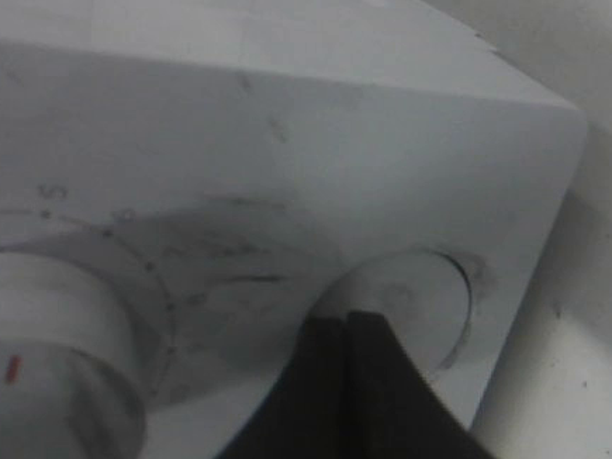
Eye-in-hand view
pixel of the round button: [431, 287]
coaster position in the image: can't see any coaster
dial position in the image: [17, 366]
